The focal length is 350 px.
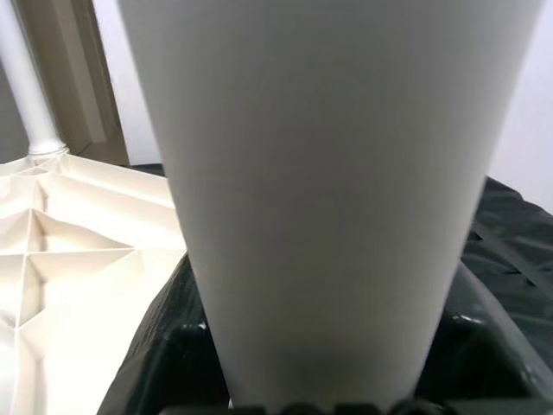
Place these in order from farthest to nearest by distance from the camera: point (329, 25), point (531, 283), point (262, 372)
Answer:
1. point (531, 283)
2. point (262, 372)
3. point (329, 25)

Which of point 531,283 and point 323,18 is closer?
point 323,18

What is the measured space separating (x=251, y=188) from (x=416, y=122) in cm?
2.3

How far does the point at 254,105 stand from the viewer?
42mm

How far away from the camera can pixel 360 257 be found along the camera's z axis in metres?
0.052

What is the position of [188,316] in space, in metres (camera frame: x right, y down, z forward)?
(-0.016, 0.020, 0.061)

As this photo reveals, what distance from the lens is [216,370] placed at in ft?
0.209

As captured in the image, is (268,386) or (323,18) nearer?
(323,18)

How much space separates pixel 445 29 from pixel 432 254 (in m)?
0.034

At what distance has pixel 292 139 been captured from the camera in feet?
0.143

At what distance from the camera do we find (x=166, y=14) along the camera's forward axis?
0.137ft

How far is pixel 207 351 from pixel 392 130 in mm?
48

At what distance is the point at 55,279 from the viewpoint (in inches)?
11.42

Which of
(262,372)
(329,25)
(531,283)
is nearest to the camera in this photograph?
(329,25)

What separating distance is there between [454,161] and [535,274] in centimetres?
43.8

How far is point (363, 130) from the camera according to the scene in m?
0.043

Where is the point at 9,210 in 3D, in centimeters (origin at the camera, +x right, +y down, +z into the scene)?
(-29.4, 0.8, 37.9)

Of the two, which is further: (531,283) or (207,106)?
(531,283)

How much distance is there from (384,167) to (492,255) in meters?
0.452

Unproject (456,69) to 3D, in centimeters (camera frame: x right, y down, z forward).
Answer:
(2.2, -1.6, 4.2)

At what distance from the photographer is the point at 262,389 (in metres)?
0.060

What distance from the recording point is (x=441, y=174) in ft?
0.158

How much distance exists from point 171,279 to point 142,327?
0.036 feet
